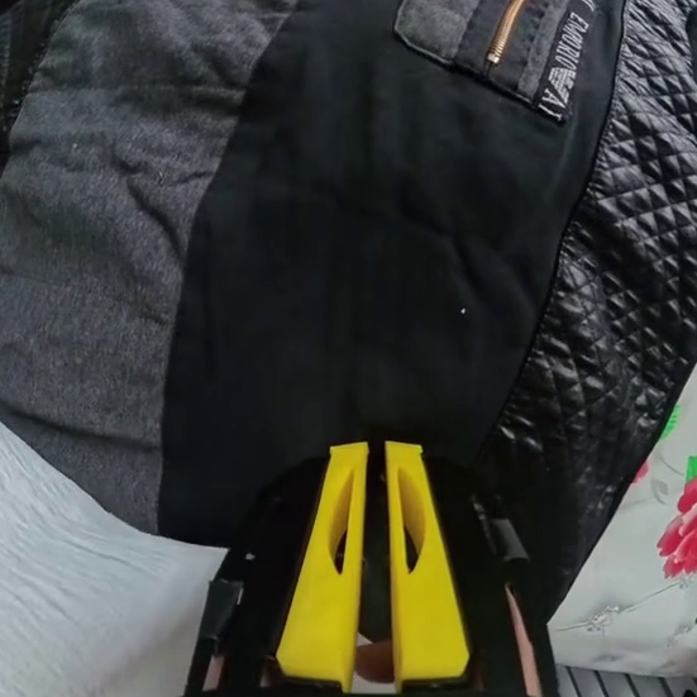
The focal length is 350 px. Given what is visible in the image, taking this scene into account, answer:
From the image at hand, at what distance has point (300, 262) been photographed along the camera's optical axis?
14.9 centimetres

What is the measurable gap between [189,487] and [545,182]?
226 mm

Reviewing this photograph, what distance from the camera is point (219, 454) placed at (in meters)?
0.161

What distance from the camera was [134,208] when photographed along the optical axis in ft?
0.459

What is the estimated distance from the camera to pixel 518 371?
0.156 metres

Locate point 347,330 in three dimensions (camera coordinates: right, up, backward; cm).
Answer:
(-0.1, 0.8, -15.4)

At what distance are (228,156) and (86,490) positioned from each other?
203 millimetres

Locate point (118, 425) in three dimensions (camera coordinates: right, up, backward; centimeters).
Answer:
(-11.8, -3.2, -15.6)

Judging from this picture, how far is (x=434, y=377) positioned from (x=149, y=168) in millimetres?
158

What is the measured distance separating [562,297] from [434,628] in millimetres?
151

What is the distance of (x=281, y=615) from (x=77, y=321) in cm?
16.5

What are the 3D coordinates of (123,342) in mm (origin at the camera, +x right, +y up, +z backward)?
(-104, 9, -149)

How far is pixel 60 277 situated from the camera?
0.143m

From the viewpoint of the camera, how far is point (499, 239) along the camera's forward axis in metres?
0.146

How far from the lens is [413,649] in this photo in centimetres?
4.7

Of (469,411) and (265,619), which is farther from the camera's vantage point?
(469,411)

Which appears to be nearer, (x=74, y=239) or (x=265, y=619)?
(x=265, y=619)

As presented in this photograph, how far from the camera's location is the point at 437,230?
14.6 centimetres

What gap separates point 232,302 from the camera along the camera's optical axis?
0.492 ft

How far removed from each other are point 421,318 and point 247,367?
79 millimetres
